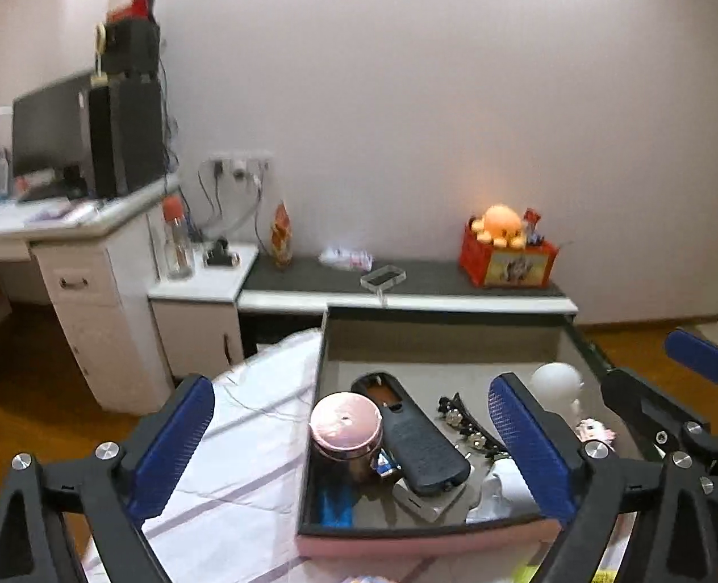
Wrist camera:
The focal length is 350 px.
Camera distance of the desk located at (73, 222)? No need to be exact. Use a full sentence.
Along the camera's viewing axis, the desk located at (73, 222) is 67 cm out.
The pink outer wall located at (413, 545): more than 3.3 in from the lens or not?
Yes.
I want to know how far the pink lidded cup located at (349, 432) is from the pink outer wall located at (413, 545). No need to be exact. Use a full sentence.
The direct distance between the pink lidded cup located at (349, 432) and the pink outer wall located at (413, 545) works out to 8 cm.
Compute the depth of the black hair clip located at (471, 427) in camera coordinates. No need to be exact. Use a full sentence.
Along the camera's viewing axis, the black hair clip located at (471, 427) is 27 cm out.
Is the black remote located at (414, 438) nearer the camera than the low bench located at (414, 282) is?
Yes.
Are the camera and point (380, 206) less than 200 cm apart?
Yes.
